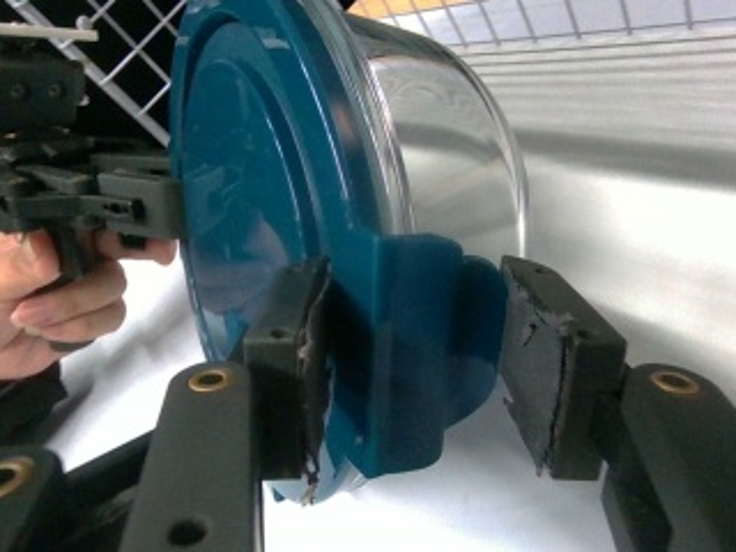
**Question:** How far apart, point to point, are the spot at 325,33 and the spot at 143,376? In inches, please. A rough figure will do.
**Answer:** 11 inches

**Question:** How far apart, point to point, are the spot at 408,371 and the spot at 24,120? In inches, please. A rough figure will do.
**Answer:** 10 inches

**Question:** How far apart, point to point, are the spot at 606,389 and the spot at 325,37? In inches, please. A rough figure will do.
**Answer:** 3 inches

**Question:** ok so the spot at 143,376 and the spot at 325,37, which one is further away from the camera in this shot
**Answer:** The spot at 143,376

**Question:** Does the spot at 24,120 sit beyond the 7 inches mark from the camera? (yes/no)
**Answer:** Yes

